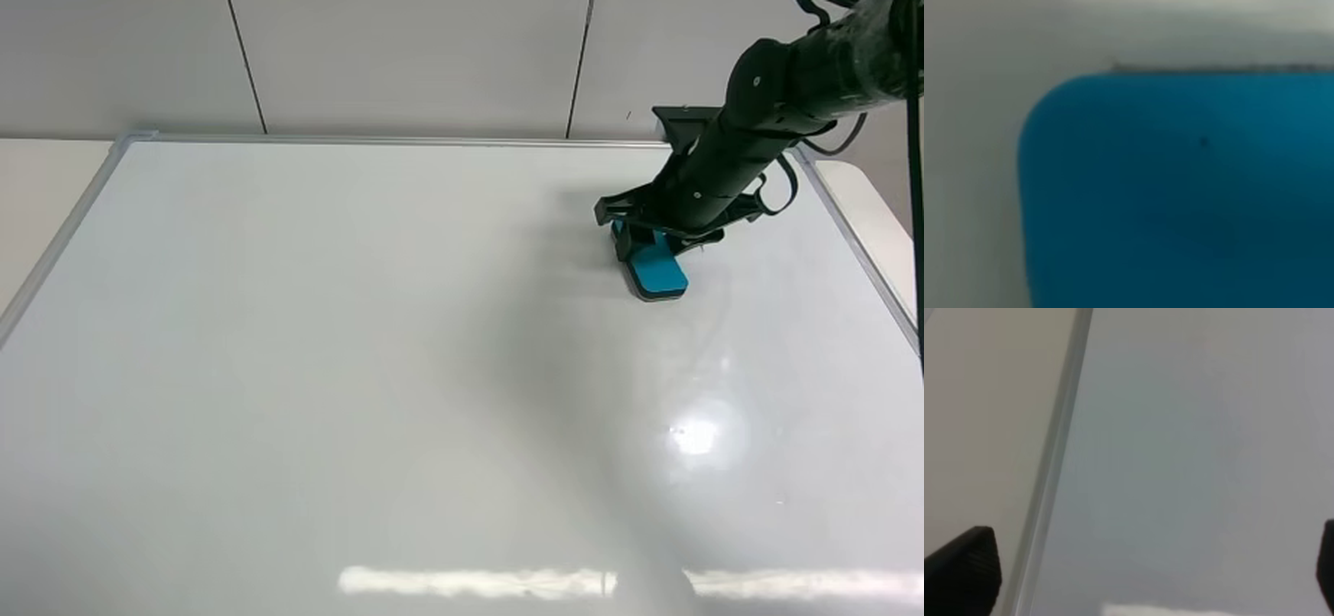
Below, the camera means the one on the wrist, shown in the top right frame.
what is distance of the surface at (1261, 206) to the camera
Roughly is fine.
0.11 m
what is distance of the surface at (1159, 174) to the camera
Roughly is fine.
0.11 m
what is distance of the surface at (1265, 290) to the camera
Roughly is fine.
0.12 m
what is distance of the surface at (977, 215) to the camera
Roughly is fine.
0.13 m
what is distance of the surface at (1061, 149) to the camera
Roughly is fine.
0.12 m
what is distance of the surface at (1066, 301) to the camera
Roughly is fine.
0.12 m
